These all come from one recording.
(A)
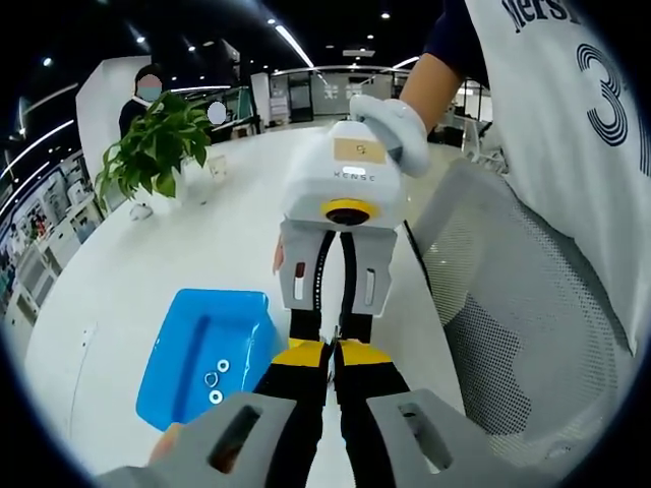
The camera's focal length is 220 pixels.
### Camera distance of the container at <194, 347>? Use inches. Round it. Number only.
8

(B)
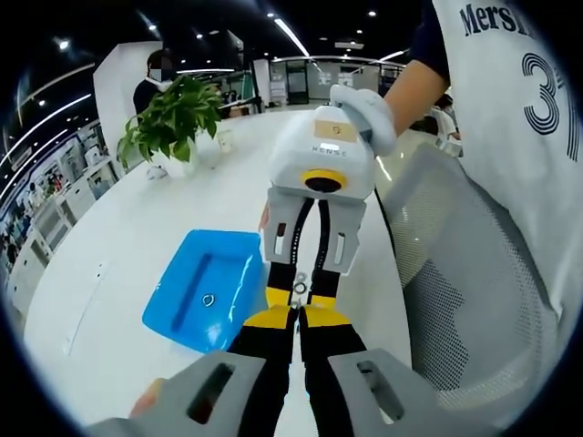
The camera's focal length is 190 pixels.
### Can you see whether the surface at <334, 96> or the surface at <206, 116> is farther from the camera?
surface at <206, 116>

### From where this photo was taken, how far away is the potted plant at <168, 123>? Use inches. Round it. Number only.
15

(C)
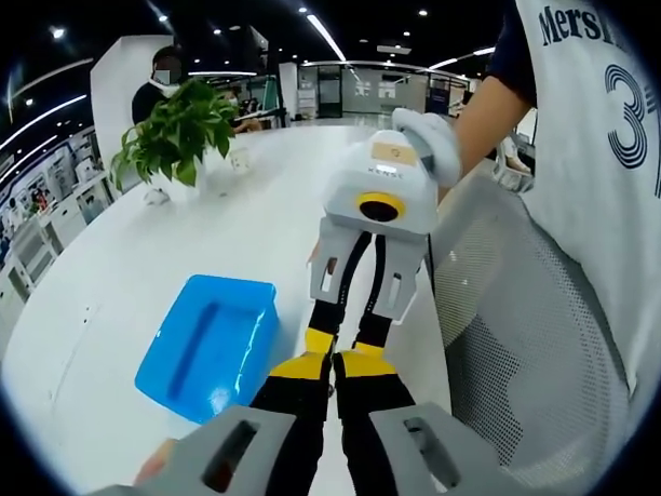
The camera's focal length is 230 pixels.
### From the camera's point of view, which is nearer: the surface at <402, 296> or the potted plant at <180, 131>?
surface at <402, 296>

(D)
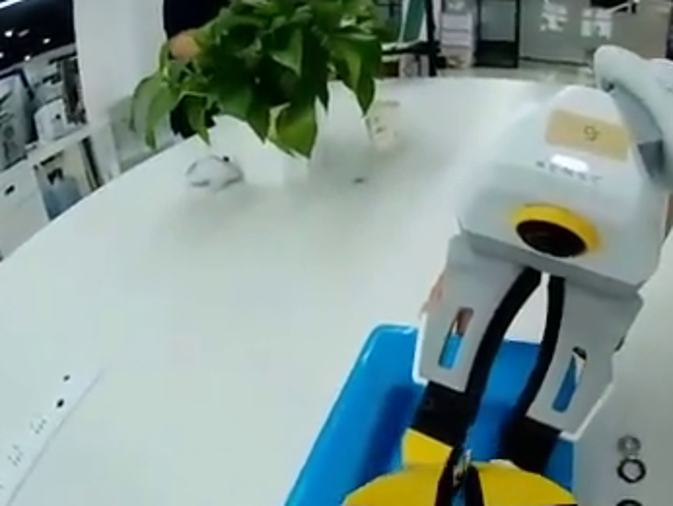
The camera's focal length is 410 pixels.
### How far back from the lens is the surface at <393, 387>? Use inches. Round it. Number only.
10

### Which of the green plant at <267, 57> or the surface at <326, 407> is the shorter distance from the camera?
surface at <326, 407>

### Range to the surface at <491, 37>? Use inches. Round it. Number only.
203

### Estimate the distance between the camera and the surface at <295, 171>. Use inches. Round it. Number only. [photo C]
27

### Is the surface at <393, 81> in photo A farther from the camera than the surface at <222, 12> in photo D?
Yes

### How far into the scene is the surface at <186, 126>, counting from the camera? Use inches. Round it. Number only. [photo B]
18

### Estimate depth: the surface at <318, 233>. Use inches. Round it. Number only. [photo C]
16

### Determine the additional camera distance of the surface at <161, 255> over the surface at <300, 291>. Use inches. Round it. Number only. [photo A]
8

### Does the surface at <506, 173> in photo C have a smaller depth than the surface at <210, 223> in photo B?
No

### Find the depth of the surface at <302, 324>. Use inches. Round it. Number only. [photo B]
4

